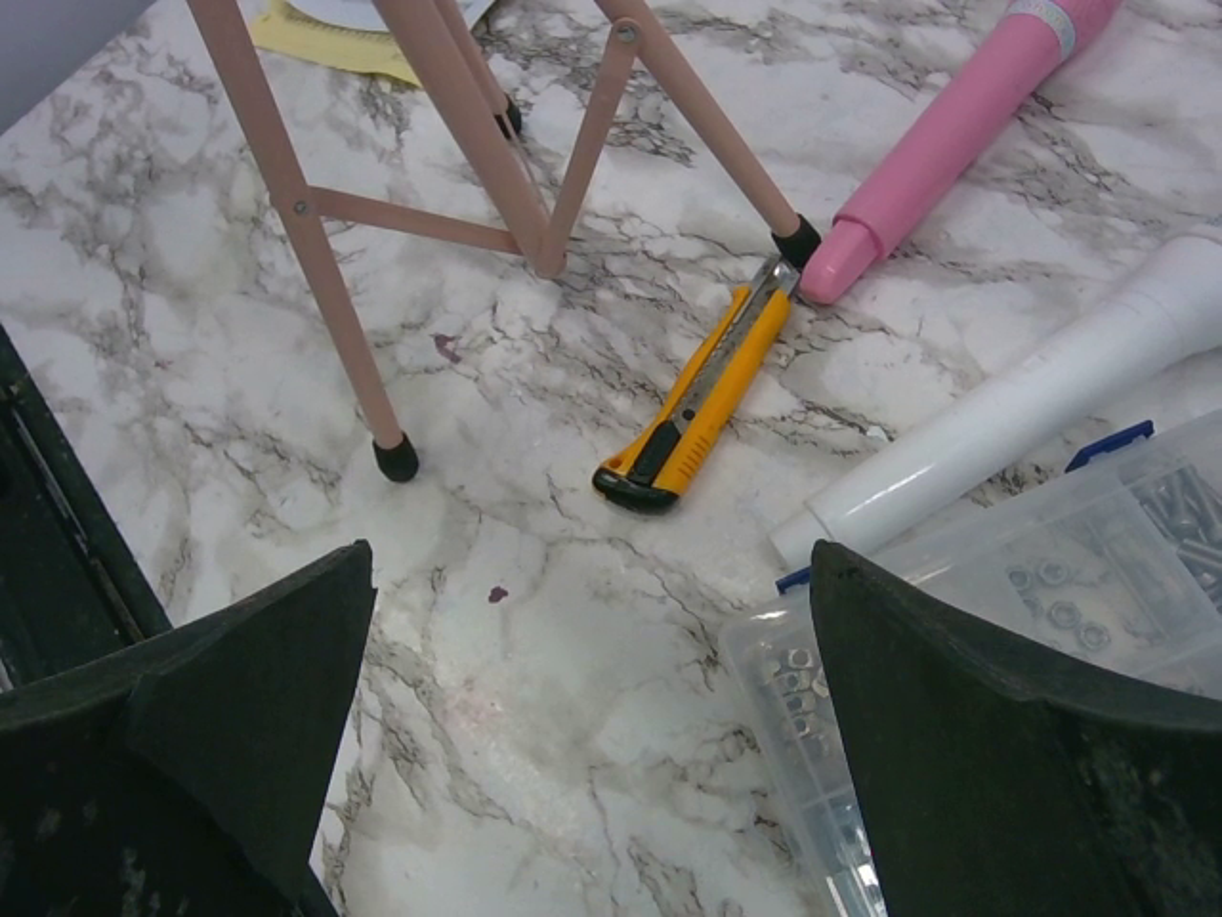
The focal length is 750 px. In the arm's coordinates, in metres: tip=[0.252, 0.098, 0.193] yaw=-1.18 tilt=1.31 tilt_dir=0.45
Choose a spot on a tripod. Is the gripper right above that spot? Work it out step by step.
Tripod: at (482, 115)
Where the gripper would land: (715, 690)
Gap right in the image ≈ -0.062 m
Gap up in the image ≈ 0.209 m
Image right, in the arm's axes = (cos(yaw), sin(yaw)) = (cos(-1.18), sin(-1.18)) = (0.381, -0.925)
Image up, in the arm's axes = (-sin(yaw), cos(yaw)) = (0.925, 0.381)
Move = gap right · image right + gap up · image up = -0.062 · (0.381, -0.925) + 0.209 · (0.925, 0.381) = (0.170, 0.137) m
Goal = tip + move = (0.252, 0.098) + (0.170, 0.137) = (0.422, 0.235) m
Length of the move = √(0.170² + 0.137²) = 0.218 m
Lined up (within 0.02 m)? 0.218 ≥ 0.02, so no
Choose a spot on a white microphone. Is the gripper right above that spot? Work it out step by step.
White microphone: at (1159, 319)
Where the gripper would land: (715, 690)
Gap right in the image ≈ 0.184 m
Gap up in the image ≈ 0.120 m
Image right, in the arm's axes = (cos(yaw), sin(yaw)) = (cos(-1.18), sin(-1.18)) = (0.381, -0.925)
Image up, in the arm's axes = (-sin(yaw), cos(yaw)) = (0.925, 0.381)
Move = gap right · image right + gap up · image up = 0.184 · (0.381, -0.925) + 0.120 · (0.925, 0.381) = (0.181, -0.124) m
Goal = tip + move = (0.252, 0.098) + (0.181, -0.124) = (0.433, -0.026) m
Length of the move = √(0.181² + (-0.124)²) = 0.219 m
Lined up (within 0.02 m)? 0.219 ≥ 0.02, so no
